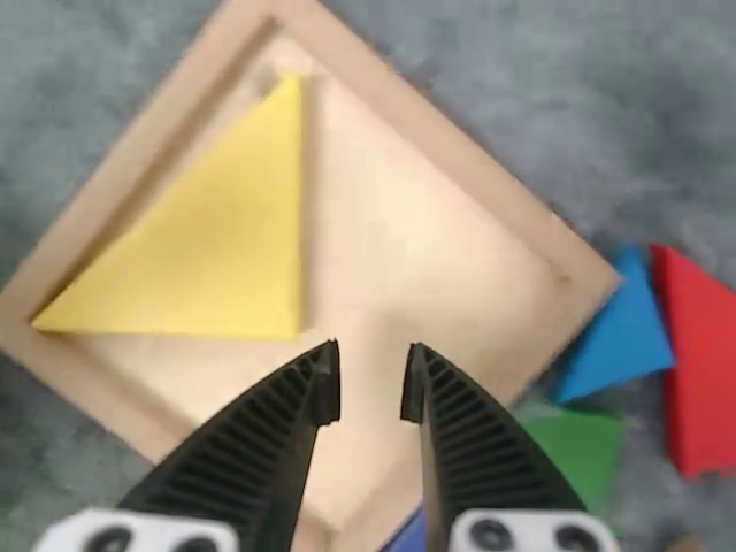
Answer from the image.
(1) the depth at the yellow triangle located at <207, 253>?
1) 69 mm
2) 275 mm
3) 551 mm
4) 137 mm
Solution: 4
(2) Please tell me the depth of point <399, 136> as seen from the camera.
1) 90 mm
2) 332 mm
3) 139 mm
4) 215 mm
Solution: 3
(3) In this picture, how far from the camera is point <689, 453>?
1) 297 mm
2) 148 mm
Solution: 2
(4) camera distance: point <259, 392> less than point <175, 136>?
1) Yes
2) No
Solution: 1
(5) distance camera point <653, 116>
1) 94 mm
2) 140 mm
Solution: 2
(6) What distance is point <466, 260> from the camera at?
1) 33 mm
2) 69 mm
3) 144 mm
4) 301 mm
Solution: 3
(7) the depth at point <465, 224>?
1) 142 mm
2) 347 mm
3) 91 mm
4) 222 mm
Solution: 1
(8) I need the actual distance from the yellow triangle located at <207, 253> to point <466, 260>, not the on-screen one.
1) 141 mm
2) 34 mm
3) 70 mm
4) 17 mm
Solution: 3
